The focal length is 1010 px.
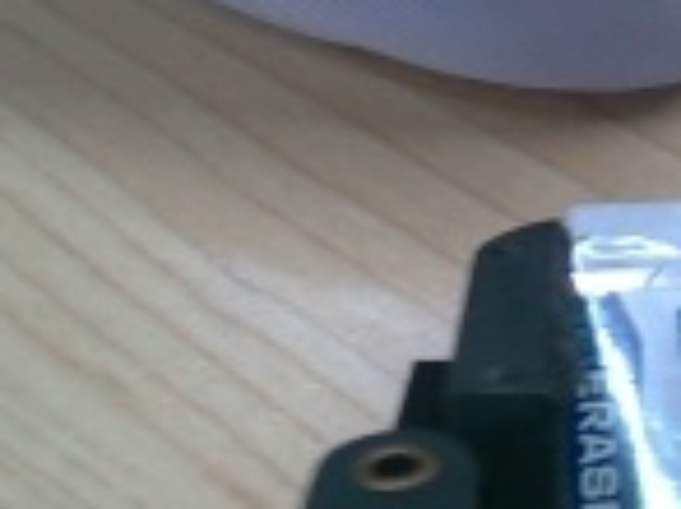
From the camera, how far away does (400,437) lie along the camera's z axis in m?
0.071

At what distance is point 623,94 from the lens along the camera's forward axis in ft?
0.429

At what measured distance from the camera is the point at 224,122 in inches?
5.64

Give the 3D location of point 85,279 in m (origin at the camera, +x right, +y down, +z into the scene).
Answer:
(-0.030, 0.003, 0.134)

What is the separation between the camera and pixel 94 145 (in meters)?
0.146

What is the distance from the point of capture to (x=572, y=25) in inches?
4.41

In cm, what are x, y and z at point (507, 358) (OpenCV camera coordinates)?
(1.2, 0.8, 7.3)

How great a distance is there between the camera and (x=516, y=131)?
13.2 cm

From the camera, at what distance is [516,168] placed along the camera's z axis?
0.128 metres

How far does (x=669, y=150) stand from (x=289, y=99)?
52mm

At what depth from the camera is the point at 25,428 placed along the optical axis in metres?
0.125

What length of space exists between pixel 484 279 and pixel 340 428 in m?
0.036

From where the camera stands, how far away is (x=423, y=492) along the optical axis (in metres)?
0.065

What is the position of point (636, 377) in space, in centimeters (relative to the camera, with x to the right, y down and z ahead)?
(2.5, 1.0, 8.2)

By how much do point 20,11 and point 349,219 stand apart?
0.066m
